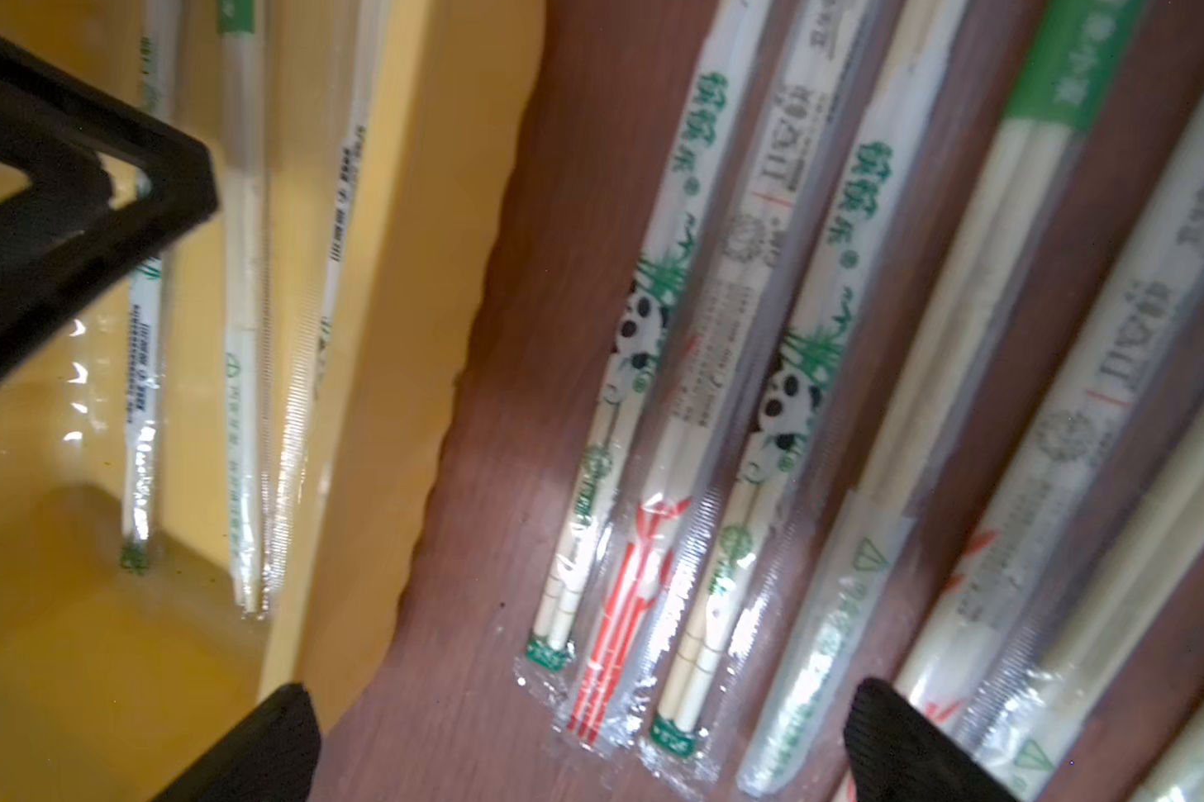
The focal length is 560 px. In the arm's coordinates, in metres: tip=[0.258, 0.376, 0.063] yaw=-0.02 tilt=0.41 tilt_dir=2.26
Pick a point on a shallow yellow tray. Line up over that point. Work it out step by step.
Shallow yellow tray: pixel (52, 675)
Spot straight below the gripper: (645, 589)
Error right in the image ≈ -0.166 m
Error up in the image ≈ -0.033 m
Image right, in the arm's axes = (cos(yaw), sin(yaw)) = (cos(-0.02), sin(-0.02)) = (1.000, -0.020)
Image up, in the arm's axes = (-sin(yaw), cos(yaw)) = (0.020, 1.000)
Move = error right × image right + error up × image up = -0.166 × (1.000, -0.020) + (-0.033) × (0.020, 1.000) = (-0.167, -0.030) m
Goal = tip + move = (0.258, 0.376) + (-0.167, -0.030) = (0.091, 0.346) m
Distance to move = √((-0.167)² + (-0.030)²) = 0.170 m
Lined up already (within 0.02 m)? 0.170 ≥ 0.02, so no
